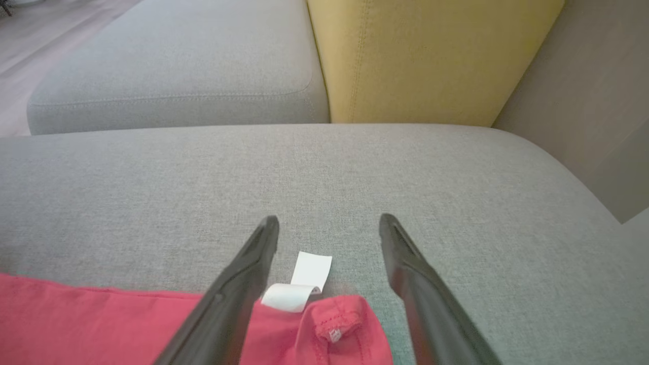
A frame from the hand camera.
[request] How far is the white tag near (x=304, y=282) away from the surface at (x=259, y=59)?
[reply] 45.8 cm
[request] Which is closest to the camera between the white tag near (x=304, y=282) and the surface at (x=255, y=121)?
[reply] The white tag near (x=304, y=282)
[request] Depth reading at the surface at (x=550, y=50)?
[reply] 36.1 cm
[request] What's the depth to the surface at (x=259, y=59)?
[reply] 47.2 cm
[request] Between the surface at (x=550, y=50) and the surface at (x=105, y=198), how far is it?
[reply] 60.0 cm
[request] please estimate depth for the surface at (x=493, y=322)
[reply] 16.6 cm
[request] Where along the depth axis is the surface at (x=504, y=166), counting from the camera?
[reply] 28.5 cm
[request] For this image, determine the depth of the surface at (x=105, y=198).
[reply] 21.3 cm
